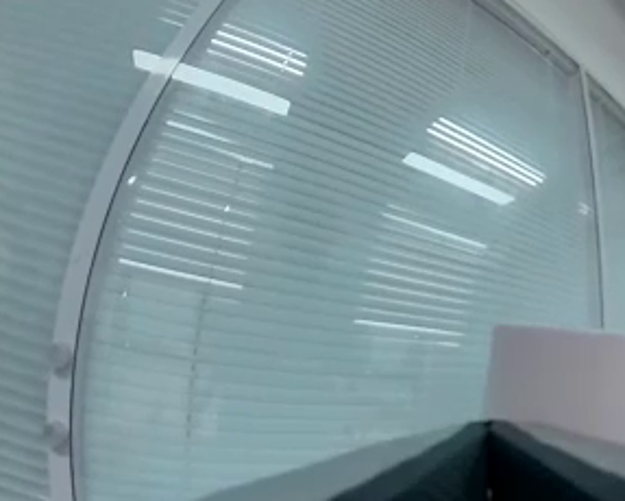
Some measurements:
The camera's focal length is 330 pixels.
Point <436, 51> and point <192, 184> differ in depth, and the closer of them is point <192, 184>.
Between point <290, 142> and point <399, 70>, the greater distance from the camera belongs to point <399, 70>.
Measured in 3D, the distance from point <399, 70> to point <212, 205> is 0.549 m.
